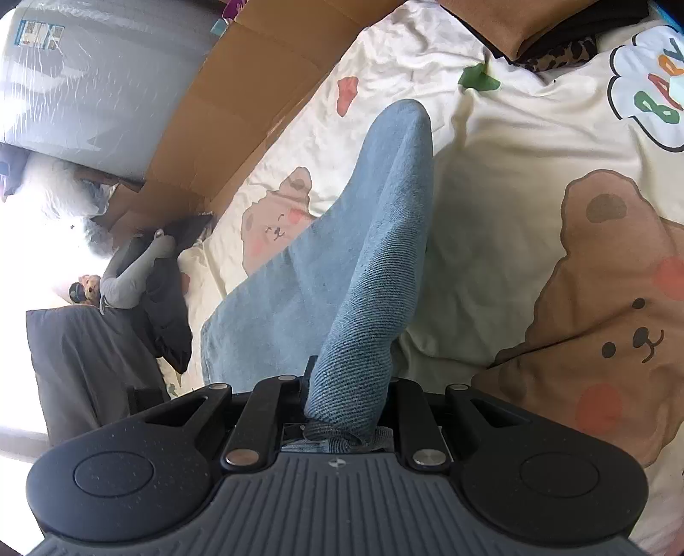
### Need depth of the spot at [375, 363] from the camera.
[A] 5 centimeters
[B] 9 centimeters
B

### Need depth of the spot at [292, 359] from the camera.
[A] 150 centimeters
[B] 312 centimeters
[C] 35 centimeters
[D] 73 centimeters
C

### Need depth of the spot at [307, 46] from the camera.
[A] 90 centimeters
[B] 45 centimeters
B

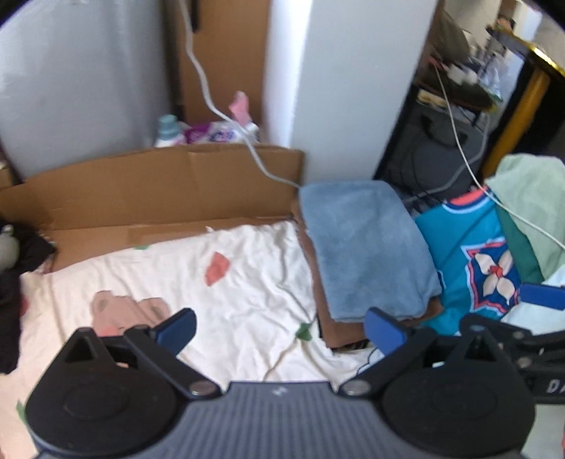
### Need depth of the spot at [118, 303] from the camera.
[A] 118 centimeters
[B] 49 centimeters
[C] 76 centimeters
B

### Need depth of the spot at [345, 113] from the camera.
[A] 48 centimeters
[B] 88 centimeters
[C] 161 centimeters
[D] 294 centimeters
A

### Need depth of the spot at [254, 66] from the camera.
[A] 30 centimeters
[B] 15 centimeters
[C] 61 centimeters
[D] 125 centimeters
C

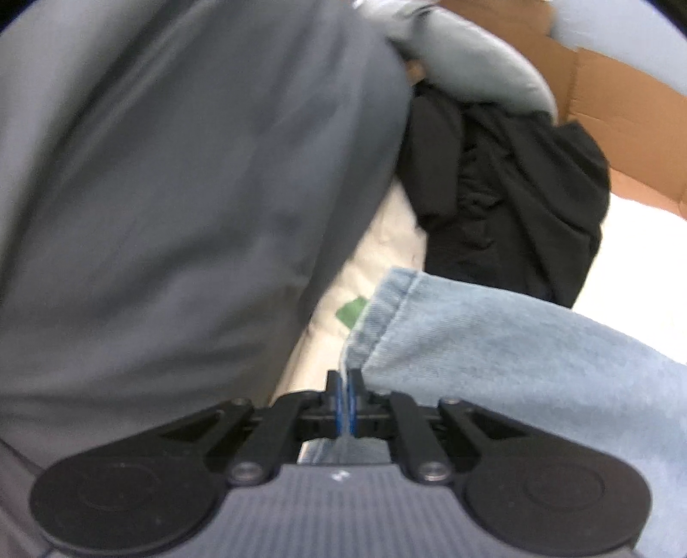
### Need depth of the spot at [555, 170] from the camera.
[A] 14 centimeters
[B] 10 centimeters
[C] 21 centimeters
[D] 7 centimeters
C

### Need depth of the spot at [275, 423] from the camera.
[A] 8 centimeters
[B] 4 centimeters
A

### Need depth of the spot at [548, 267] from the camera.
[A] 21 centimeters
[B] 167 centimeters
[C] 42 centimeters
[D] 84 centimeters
A

